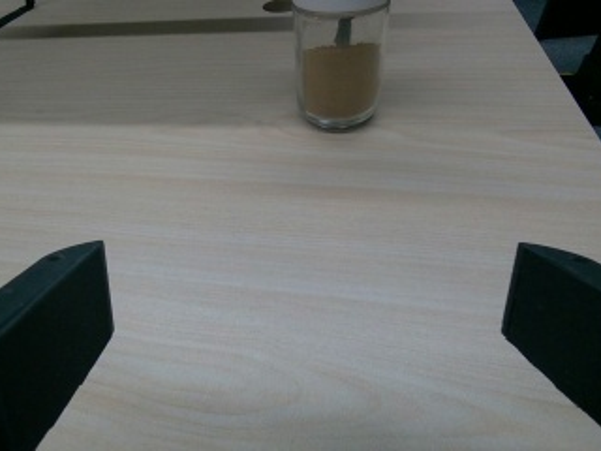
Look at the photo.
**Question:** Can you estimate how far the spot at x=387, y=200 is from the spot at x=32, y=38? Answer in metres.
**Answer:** ~0.46 m

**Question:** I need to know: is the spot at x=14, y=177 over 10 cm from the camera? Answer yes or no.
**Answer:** yes

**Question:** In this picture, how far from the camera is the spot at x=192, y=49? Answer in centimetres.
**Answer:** ~39 cm

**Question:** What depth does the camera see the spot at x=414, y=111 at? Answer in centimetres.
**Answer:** ~29 cm

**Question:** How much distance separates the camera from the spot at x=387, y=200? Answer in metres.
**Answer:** ~0.23 m

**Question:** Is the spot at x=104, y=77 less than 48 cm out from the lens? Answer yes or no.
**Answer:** yes

